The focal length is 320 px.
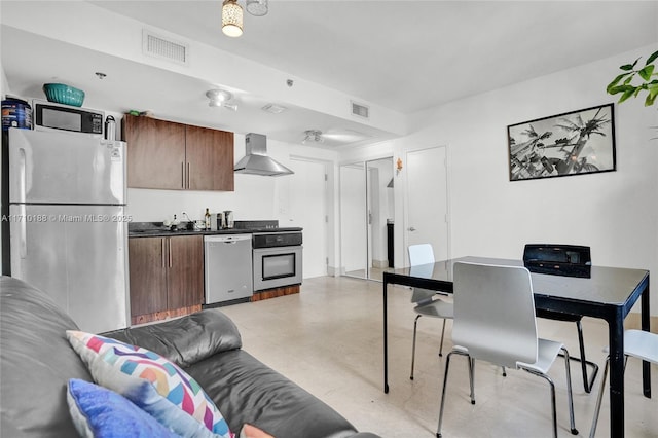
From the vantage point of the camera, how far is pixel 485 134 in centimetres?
411

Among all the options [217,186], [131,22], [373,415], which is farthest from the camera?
[217,186]

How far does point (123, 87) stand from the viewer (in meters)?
3.01

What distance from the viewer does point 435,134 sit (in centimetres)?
463

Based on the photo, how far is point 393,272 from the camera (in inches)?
80.5

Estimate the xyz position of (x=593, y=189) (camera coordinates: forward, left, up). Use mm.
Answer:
(3293, -2744, 304)

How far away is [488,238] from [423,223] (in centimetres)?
95

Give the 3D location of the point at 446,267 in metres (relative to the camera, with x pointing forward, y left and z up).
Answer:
(2.20, -0.82, -0.34)

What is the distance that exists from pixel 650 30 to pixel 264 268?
15.2 feet

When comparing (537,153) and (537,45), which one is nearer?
(537,45)

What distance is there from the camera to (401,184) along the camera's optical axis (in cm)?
507

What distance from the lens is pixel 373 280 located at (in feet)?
18.1

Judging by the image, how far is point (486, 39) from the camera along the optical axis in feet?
9.43

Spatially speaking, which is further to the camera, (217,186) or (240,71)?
(217,186)

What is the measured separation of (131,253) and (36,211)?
0.94 m

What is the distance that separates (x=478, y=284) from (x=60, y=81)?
3772 millimetres

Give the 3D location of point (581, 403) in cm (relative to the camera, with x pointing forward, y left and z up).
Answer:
(186, -148, -108)

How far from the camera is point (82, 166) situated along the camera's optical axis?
269 cm

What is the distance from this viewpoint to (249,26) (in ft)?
8.57

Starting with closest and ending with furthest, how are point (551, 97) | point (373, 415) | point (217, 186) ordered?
1. point (373, 415)
2. point (551, 97)
3. point (217, 186)

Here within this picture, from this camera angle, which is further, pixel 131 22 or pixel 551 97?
pixel 551 97

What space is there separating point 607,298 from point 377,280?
4.27 meters

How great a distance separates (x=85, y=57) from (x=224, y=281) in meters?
2.56
